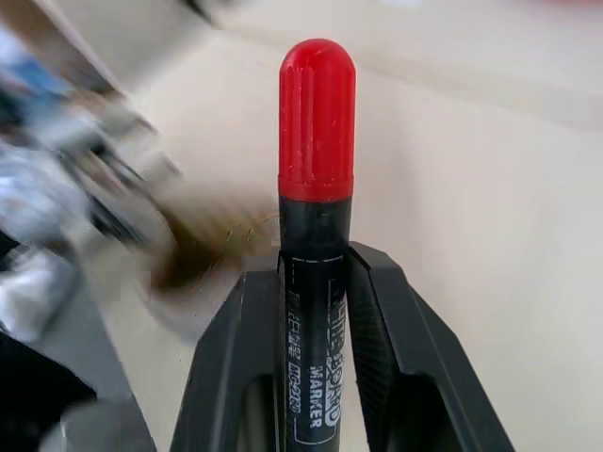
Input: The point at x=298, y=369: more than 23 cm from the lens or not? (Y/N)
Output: N
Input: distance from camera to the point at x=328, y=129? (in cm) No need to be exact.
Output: I'd say 8 cm.
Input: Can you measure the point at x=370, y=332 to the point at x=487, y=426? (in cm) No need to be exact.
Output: 2 cm
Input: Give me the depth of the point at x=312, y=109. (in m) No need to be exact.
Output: Roughly 0.08 m.
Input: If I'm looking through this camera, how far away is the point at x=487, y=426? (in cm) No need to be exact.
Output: 5 cm, roughly.
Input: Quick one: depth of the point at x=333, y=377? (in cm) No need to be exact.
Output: Maybe 10 cm.
